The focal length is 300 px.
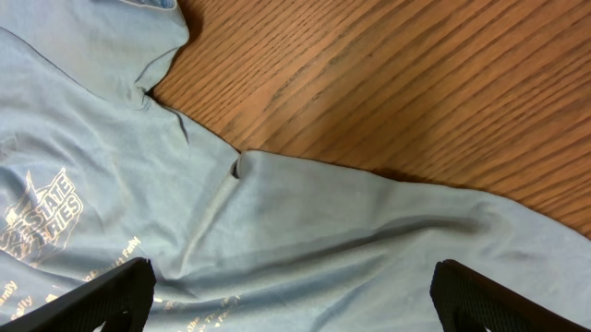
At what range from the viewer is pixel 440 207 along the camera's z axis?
8.13 inches

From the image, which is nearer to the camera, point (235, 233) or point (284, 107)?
point (284, 107)

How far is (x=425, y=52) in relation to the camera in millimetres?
186

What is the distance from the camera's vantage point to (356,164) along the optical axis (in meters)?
0.208

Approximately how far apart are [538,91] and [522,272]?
12.4 centimetres

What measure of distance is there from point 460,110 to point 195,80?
17.9 centimetres

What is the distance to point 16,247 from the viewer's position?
0.268 meters

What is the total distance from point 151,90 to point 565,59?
0.878ft

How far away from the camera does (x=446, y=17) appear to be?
0.589ft

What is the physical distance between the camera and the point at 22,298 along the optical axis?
0.923 feet

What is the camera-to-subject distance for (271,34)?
196 mm

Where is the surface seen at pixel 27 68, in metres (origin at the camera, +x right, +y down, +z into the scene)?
(-0.202, -0.073, 0.226)

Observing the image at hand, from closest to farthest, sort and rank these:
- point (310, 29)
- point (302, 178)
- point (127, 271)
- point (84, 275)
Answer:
point (127, 271)
point (310, 29)
point (302, 178)
point (84, 275)

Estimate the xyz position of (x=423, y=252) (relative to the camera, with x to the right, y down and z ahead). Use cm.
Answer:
(9.4, 6.3, 21.6)

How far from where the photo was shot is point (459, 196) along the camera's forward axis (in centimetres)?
20.3

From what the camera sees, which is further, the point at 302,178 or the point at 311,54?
the point at 302,178

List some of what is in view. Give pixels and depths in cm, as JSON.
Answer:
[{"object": "wooden table", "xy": [416, 84], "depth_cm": 19.1}]

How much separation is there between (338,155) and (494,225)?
0.384 ft
